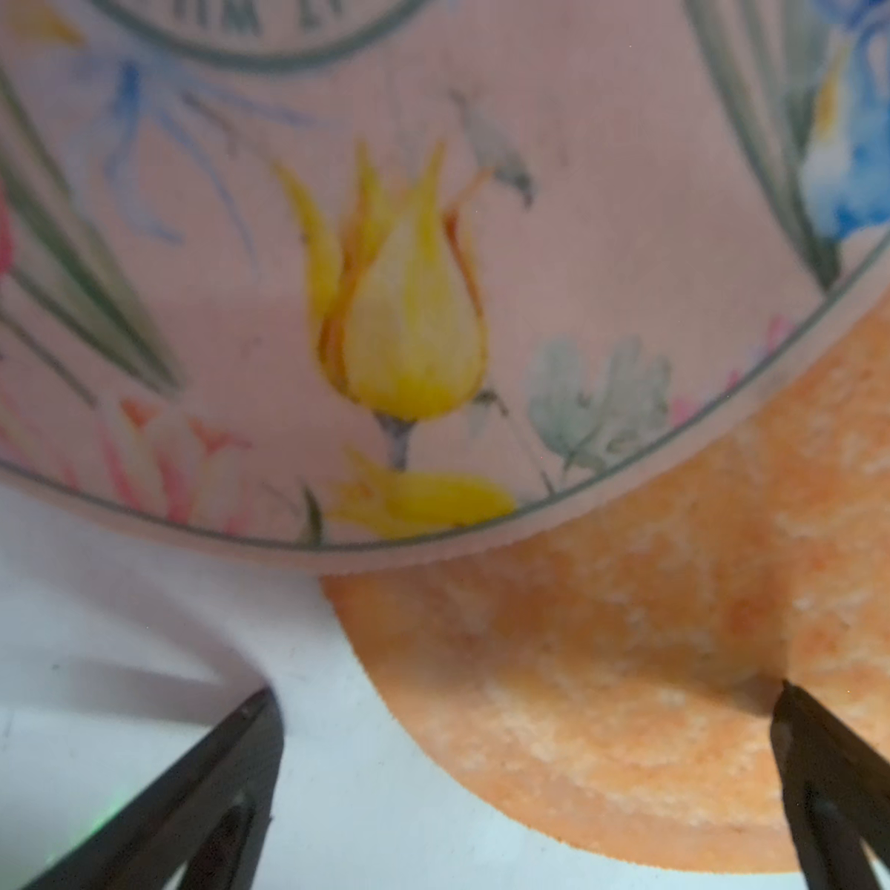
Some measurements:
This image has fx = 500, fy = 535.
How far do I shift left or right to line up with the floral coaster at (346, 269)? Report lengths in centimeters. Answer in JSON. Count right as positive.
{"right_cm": -2.1}
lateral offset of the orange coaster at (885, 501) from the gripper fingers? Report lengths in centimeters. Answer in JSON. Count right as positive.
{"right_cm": 6.0}
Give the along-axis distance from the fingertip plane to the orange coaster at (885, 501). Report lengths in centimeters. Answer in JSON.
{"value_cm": 0.7}
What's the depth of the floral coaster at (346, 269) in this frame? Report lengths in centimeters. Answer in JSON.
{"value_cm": 6.1}
